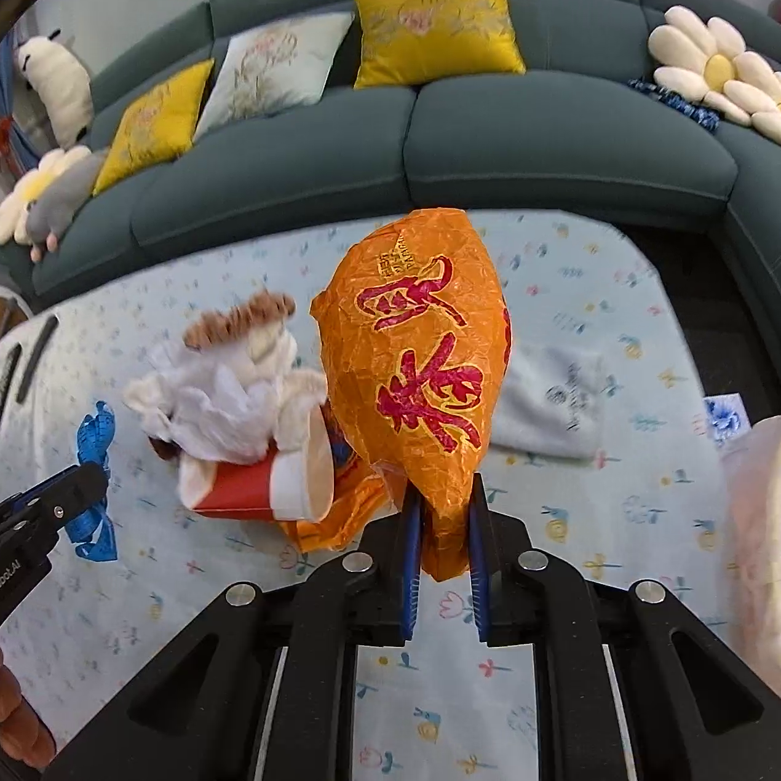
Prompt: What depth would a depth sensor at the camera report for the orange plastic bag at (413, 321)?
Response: 4.6 inches

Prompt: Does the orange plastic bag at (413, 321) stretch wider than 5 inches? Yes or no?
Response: no

